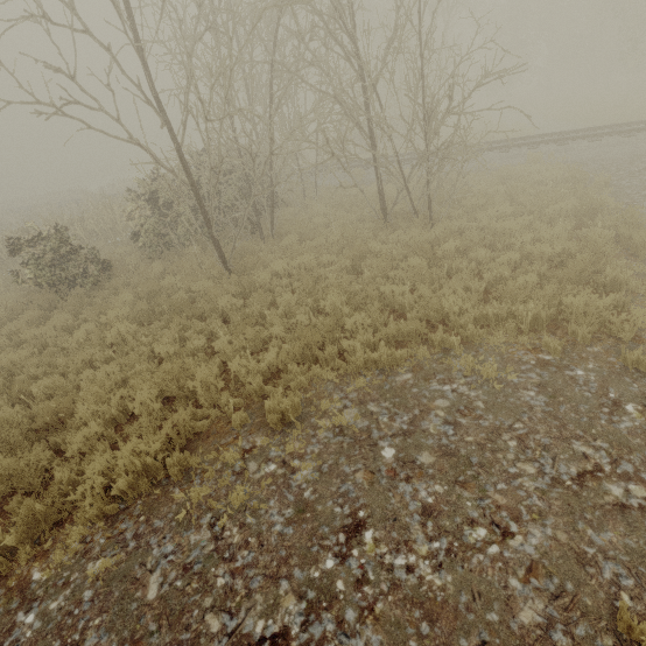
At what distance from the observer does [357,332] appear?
6.96 m

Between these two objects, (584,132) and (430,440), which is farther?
(584,132)

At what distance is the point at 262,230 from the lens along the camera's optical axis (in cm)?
1361

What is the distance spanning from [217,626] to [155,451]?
234 centimetres

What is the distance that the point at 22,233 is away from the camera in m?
16.1

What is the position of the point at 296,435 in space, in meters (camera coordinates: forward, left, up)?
(5.25, 0.37, -1.56)

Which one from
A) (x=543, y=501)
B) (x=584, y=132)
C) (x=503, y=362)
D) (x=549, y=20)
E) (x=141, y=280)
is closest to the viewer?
(x=543, y=501)

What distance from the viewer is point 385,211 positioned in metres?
11.0

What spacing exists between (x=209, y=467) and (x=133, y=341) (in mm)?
4083

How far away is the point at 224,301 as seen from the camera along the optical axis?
8136 millimetres

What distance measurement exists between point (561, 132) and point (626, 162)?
4304 millimetres

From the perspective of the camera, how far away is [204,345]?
25.5 ft

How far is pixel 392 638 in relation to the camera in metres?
3.19

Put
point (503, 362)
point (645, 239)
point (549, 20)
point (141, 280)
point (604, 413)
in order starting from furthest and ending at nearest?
point (549, 20)
point (141, 280)
point (645, 239)
point (503, 362)
point (604, 413)

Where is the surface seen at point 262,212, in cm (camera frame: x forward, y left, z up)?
(1235, 201, 370)

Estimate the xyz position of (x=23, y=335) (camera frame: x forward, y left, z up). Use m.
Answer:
(8.83, 7.07, -0.28)

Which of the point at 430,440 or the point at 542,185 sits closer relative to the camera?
the point at 430,440

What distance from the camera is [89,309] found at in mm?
10031

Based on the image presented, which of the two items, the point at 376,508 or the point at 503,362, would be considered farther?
the point at 503,362

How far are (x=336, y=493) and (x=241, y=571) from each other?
4.05 ft

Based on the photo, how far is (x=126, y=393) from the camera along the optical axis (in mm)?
6295
